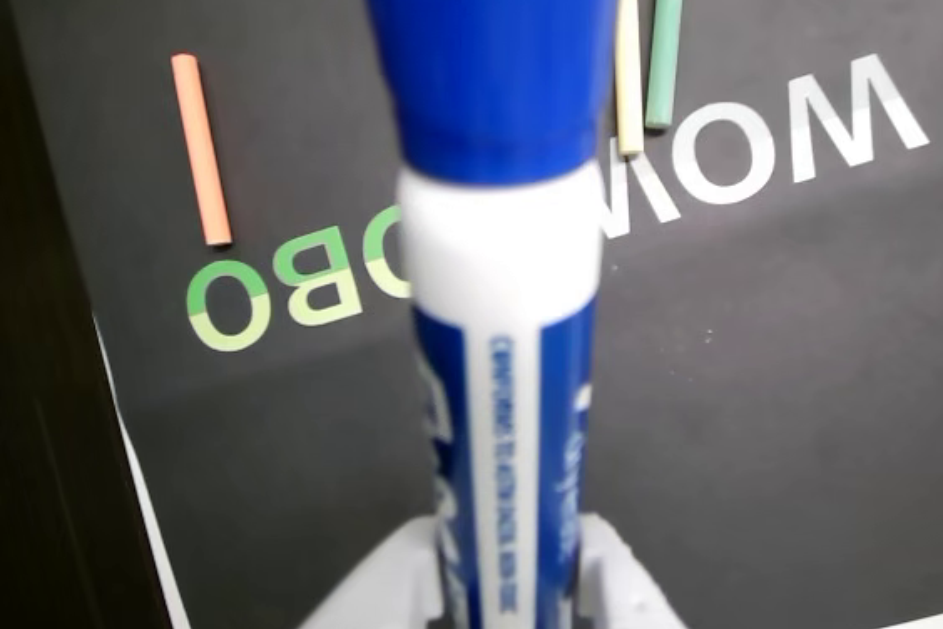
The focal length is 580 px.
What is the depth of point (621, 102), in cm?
22.6
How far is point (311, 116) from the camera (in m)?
0.248
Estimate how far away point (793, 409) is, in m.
0.230
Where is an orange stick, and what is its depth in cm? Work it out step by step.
Pixel: (184, 62)
Edge pixels: (182, 53), (219, 245)
Apparent size = √((219 - 182)² + (245 - 53)²) = 196 px
Real size ≈ 8.2 cm
Depth = focal length · real size / apparent size = 580 · 8.2 / 196 = 24.3 cm
